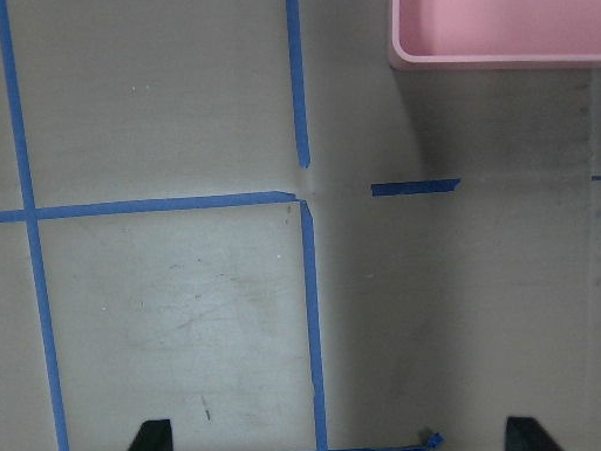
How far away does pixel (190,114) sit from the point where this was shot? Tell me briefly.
About 18.0 inches from the camera.
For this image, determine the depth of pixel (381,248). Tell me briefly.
Close to 18.4 inches.
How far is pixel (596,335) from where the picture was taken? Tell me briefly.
It's about 18.5 inches away.
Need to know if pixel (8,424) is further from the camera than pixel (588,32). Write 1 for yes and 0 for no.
1
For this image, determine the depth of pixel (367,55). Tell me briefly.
Looks like 17.5 inches.
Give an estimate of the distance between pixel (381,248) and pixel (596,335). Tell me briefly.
I'd say 8.0 inches.
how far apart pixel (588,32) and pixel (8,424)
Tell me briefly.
Looks like 24.2 inches.
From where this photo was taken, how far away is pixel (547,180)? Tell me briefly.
The depth is 17.8 inches.
